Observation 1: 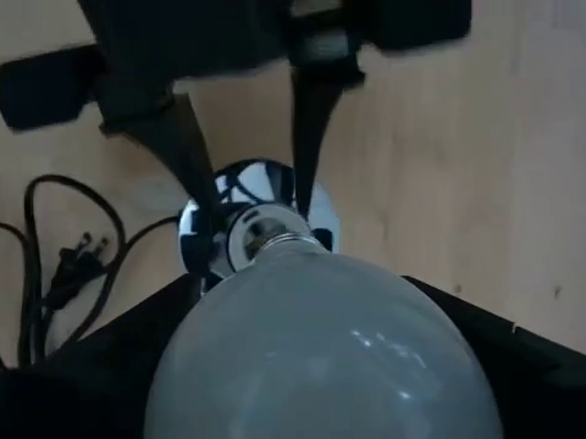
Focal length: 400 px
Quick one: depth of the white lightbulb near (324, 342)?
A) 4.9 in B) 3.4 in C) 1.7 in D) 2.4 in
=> D
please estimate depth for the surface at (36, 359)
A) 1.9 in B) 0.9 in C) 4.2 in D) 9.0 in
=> D
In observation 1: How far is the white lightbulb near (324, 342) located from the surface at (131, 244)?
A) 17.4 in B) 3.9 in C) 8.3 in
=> C
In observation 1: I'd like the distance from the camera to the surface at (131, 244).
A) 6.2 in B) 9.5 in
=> B
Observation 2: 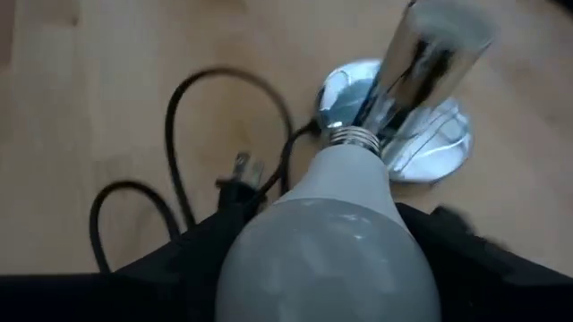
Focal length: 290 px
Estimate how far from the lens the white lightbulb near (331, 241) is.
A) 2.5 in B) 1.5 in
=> A
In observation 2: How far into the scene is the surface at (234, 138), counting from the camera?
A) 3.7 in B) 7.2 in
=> B
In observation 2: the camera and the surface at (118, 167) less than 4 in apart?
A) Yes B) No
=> B
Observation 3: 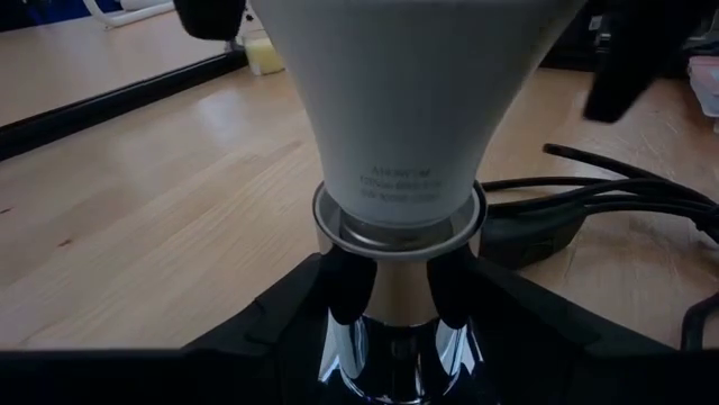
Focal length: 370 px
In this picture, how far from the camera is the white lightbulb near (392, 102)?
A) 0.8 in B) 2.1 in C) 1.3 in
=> B
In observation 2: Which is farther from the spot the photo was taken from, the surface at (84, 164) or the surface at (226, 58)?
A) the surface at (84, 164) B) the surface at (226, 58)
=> B
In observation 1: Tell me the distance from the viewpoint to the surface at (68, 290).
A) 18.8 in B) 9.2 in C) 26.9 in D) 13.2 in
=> B
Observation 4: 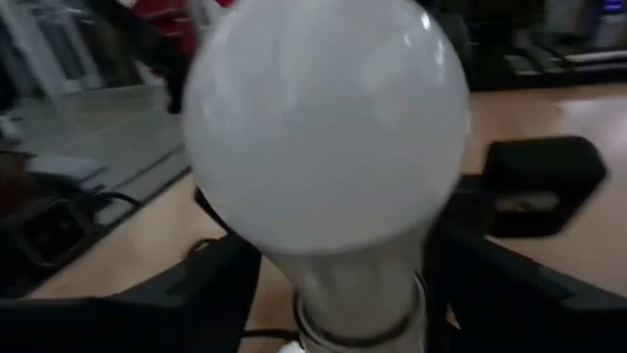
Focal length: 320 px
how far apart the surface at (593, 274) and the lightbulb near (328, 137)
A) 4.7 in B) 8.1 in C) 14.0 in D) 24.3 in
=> B
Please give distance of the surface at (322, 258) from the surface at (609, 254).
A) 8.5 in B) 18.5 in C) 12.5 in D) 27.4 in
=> A
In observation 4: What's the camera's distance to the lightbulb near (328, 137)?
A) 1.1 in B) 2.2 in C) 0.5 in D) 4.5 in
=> B
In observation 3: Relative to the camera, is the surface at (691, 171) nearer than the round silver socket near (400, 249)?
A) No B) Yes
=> A
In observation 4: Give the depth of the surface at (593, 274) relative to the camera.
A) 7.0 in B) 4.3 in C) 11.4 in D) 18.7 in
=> A
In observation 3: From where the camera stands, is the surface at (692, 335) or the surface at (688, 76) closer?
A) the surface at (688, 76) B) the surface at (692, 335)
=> B
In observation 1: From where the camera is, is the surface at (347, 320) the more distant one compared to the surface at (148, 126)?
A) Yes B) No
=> B
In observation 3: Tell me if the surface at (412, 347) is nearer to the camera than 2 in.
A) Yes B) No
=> B
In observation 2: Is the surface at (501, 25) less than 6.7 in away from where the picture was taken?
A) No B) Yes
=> A
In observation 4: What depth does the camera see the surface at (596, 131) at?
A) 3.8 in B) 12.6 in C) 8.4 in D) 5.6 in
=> B
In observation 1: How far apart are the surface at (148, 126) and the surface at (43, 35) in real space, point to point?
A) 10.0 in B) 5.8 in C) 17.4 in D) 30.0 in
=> B
